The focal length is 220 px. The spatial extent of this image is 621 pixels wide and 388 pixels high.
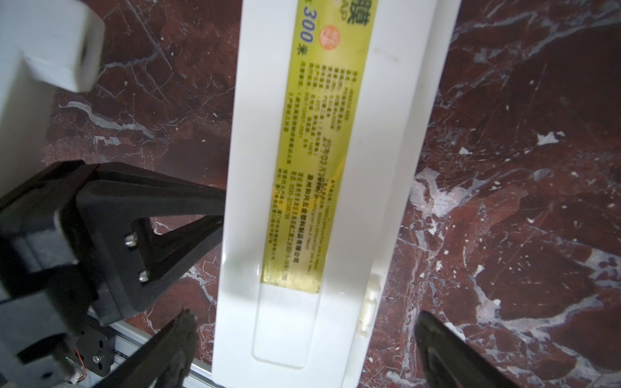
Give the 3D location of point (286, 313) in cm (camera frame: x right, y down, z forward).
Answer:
(-0.8, 5.3, 10.4)

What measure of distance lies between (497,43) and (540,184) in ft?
0.319

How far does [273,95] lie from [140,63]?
0.693 ft

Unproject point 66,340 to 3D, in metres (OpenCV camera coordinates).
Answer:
(-0.099, 0.057, 0.090)

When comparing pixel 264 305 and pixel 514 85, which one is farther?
pixel 514 85

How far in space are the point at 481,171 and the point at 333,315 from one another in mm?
150

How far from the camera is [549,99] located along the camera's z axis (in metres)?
0.147

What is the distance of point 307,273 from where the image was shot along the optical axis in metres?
0.100

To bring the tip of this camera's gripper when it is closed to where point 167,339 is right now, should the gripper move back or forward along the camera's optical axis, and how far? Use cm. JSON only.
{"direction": "back", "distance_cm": 1.9}

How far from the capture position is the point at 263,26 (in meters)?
0.083

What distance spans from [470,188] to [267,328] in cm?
17.0

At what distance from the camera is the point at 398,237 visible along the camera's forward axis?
0.185m

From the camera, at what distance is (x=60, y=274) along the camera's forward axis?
92mm

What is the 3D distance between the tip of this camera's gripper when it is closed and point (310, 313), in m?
0.009

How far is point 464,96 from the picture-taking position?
0.514 ft

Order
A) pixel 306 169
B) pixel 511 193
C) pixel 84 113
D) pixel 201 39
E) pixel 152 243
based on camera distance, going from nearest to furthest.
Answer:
pixel 306 169, pixel 152 243, pixel 511 193, pixel 201 39, pixel 84 113

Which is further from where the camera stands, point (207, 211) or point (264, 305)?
point (207, 211)

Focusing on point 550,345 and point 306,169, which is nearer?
point 306,169

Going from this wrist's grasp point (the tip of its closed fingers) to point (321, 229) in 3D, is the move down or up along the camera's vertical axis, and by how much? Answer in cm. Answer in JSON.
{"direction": "up", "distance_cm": 3.6}

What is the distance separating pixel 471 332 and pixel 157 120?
343 millimetres

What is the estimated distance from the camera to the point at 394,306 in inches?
7.75

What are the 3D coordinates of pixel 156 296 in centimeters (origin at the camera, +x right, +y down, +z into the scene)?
(-8.4, 5.4, 12.3)

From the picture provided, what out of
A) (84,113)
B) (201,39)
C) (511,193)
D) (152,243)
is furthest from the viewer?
(84,113)

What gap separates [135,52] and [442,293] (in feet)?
1.156

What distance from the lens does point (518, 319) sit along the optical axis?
0.175 metres

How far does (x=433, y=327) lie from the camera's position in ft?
0.271

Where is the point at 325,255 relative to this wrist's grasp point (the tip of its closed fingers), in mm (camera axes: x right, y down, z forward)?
(9, -25, 2)
